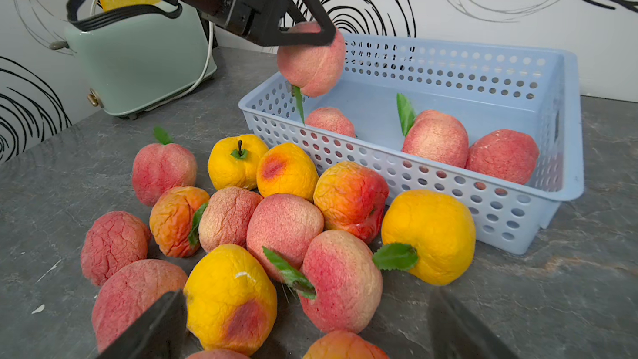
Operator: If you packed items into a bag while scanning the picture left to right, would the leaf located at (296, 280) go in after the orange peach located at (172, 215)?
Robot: yes
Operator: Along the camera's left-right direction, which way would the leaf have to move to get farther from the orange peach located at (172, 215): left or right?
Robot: right
